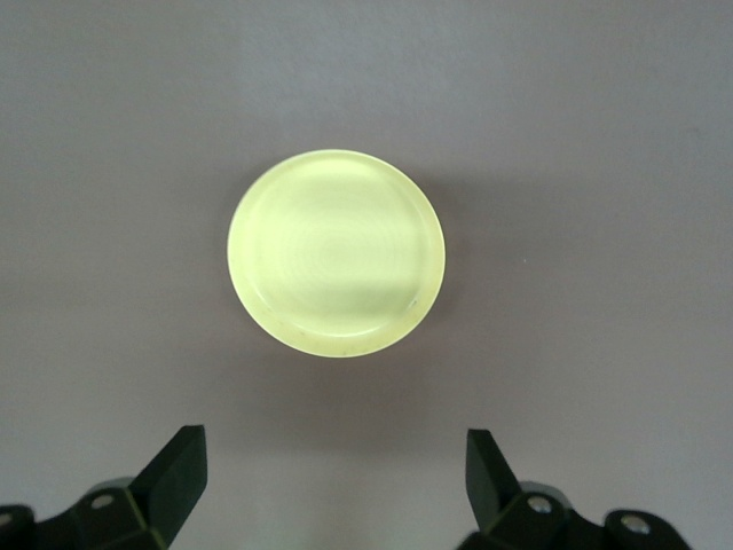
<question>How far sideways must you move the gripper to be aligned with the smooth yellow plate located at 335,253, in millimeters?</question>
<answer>left: 17mm</answer>
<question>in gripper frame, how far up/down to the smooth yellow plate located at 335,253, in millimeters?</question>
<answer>up: 53mm</answer>
